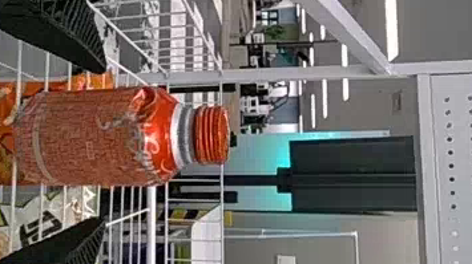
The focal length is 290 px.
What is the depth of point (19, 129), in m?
0.173
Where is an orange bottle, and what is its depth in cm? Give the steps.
Position in the image: (107, 137)
Opposite edges: (15, 135), (228, 135)
Span in pixels = 228 - 15 = 213 px
True span ≈ 12.9 cm
Depth = focal length * true span / span in pixels = 290 * 12.9 / 213 = 17.6 cm
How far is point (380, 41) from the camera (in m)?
3.987
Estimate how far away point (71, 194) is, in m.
0.389
